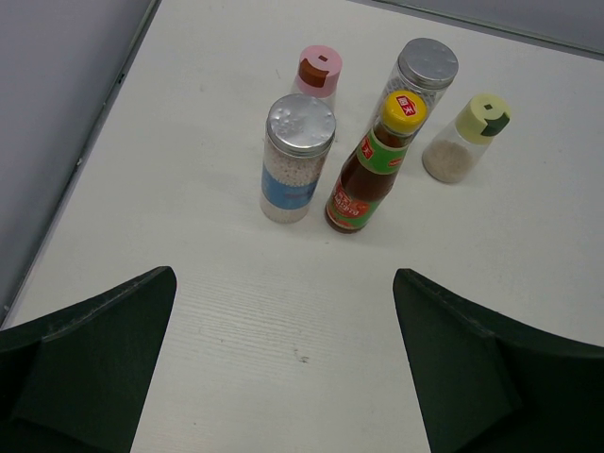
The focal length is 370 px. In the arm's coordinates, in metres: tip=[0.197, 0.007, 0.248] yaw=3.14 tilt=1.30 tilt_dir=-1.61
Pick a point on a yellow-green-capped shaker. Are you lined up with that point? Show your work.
Yellow-green-capped shaker: at (463, 141)
Going straight down, the gripper lands at: (261, 345)
Gap right in the image ≈ 0.215 m
Gap up in the image ≈ 0.216 m
Image right, in the arm's axes = (cos(yaw), sin(yaw)) = (cos(3.14), sin(3.14)) = (-1.000, 0.002)
Image up, in the arm's axes = (-sin(yaw), cos(yaw)) = (-0.002, -1.000)
Move = gap right × image right + gap up × image up = 0.215 × (-1.000, 0.002) + 0.216 × (-0.002, -1.000) = (-0.215, -0.216) m
Goal = tip + move = (0.197, 0.007) + (-0.215, -0.216) = (-0.018, -0.209) m
Distance to move = √((-0.215)² + (-0.216)²) = 0.305 m
Lined up (within 0.02 m)? 0.305 ≥ 0.02, so no
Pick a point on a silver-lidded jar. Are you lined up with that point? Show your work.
Silver-lidded jar: at (295, 160)
Going straight down, the gripper lands at: (261, 345)
Gap right in the image ≈ 0.018 m
Gap up in the image ≈ 0.133 m
Image right, in the arm's axes = (cos(yaw), sin(yaw)) = (cos(3.14), sin(3.14)) = (-1.000, 0.002)
Image up, in the arm's axes = (-sin(yaw), cos(yaw)) = (-0.002, -1.000)
Move = gap right × image right + gap up × image up = 0.018 × (-1.000, 0.002) + 0.133 × (-0.002, -1.000) = (-0.018, -0.133) m
Goal = tip + move = (0.197, 0.007) + (-0.018, -0.133) = (0.179, -0.126) m
Distance to move = √((-0.018)² + (-0.133)²) = 0.134 m
Lined up (within 0.02 m)? 0.134 ≥ 0.02, so no
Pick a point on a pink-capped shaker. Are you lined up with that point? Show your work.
Pink-capped shaker: at (317, 74)
Going straight down, the gripper lands at: (261, 345)
Gap right in the image ≈ 0.043 m
Gap up in the image ≈ 0.258 m
Image right, in the arm's axes = (cos(yaw), sin(yaw)) = (cos(3.14), sin(3.14)) = (-1.000, 0.002)
Image up, in the arm's axes = (-sin(yaw), cos(yaw)) = (-0.002, -1.000)
Move = gap right × image right + gap up × image up = 0.043 × (-1.000, 0.002) + 0.258 × (-0.002, -1.000) = (-0.044, -0.258) m
Goal = tip + move = (0.197, 0.007) + (-0.044, -0.258) = (0.153, -0.251) m
Distance to move = √((-0.044)² + (-0.258)²) = 0.262 m
Lined up (within 0.02 m)? 0.262 ≥ 0.02, so no
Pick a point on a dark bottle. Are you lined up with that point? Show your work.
Dark bottle: at (370, 175)
Going straight down, the gripper lands at: (261, 345)
Gap right in the image ≈ 0.084 m
Gap up in the image ≈ 0.129 m
Image right, in the arm's axes = (cos(yaw), sin(yaw)) = (cos(3.14), sin(3.14)) = (-1.000, 0.002)
Image up, in the arm's axes = (-sin(yaw), cos(yaw)) = (-0.002, -1.000)
Move = gap right × image right + gap up × image up = 0.084 × (-1.000, 0.002) + 0.129 × (-0.002, -1.000) = (-0.084, -0.129) m
Goal = tip + move = (0.197, 0.007) + (-0.084, -0.129) = (0.113, -0.122) m
Distance to move = √((-0.084)² + (-0.129)²) = 0.154 m
Lined up (within 0.02 m)? 0.154 ≥ 0.02, so no
